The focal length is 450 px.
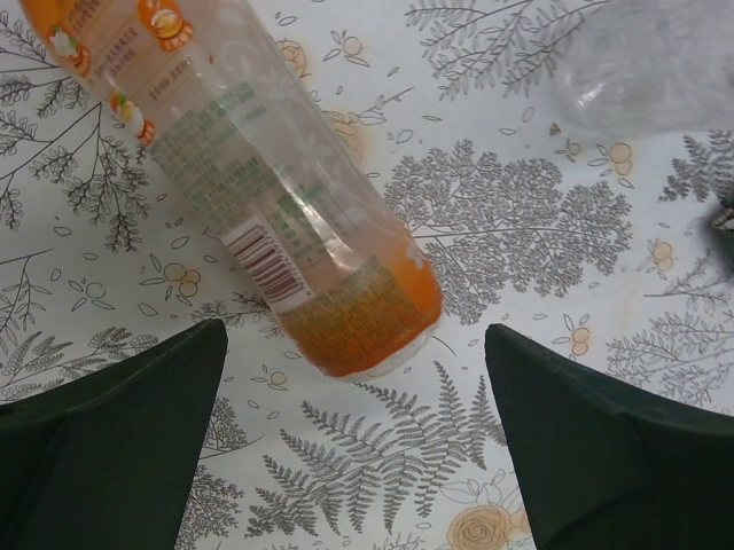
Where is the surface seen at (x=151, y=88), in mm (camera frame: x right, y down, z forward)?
(-61, -57, 133)

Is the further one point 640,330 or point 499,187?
point 640,330

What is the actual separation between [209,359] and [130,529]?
1.99 inches

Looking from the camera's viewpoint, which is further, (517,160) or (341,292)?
(517,160)

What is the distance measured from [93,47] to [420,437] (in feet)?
0.734

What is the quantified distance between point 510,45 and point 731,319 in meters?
0.199

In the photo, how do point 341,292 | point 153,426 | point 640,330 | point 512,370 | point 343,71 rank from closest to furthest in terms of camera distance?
1. point 153,426
2. point 512,370
3. point 341,292
4. point 343,71
5. point 640,330

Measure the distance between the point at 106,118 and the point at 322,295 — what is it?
0.124 m

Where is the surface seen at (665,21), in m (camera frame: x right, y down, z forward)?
(0.142, -0.119, 0.205)

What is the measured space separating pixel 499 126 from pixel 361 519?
22.4 cm

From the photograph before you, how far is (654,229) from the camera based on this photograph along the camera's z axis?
23.2 cm

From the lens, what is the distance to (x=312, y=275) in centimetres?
15.2

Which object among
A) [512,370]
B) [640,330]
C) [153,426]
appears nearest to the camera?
[153,426]

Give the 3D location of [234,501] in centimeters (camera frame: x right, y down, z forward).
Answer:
(-6.7, 12.1, 24.3)

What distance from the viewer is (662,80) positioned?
212 mm

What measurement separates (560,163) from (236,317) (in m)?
0.173

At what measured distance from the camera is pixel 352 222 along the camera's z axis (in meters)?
0.153

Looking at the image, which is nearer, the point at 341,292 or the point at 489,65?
the point at 341,292

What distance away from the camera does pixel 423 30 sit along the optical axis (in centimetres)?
19.3

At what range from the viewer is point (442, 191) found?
213mm

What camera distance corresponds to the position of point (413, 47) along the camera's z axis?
0.195 m

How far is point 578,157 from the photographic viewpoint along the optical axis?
0.217 metres

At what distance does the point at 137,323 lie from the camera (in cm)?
21.1
